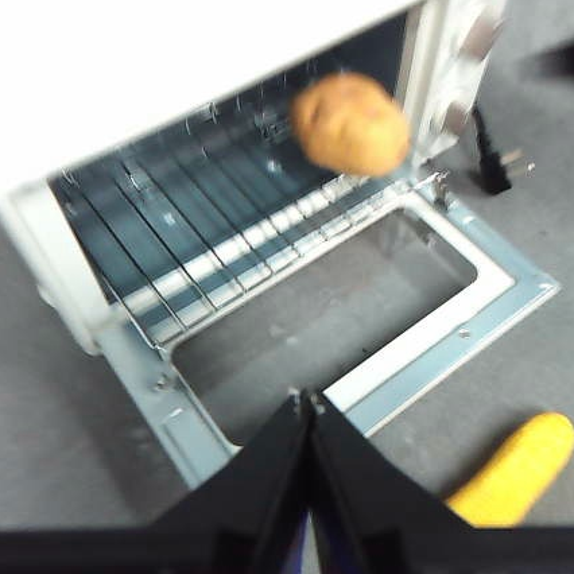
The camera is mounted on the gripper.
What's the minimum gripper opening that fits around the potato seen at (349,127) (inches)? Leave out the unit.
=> 2.7
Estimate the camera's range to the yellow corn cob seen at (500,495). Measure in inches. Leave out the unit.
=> 14.8
